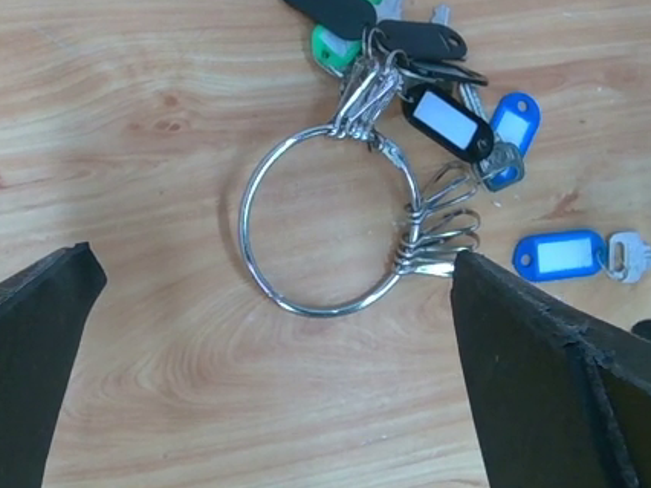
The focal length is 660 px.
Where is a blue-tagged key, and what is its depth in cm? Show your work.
Location: (555, 256)
Opposite edges: (512, 261), (605, 250)
Apparent span = √((605 − 512)² + (261 − 250)²) = 94 px
Actual span ≈ 4.7 cm
Distance = focal length × actual span / apparent span = 660 × 4.7 / 94 = 33.0 cm
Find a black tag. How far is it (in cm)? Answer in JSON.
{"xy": [330, 3], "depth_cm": 29.0}
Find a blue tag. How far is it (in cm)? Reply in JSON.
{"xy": [515, 121], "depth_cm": 31.5}
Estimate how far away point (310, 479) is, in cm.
28.5
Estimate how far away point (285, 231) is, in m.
0.290
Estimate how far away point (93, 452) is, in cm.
26.7
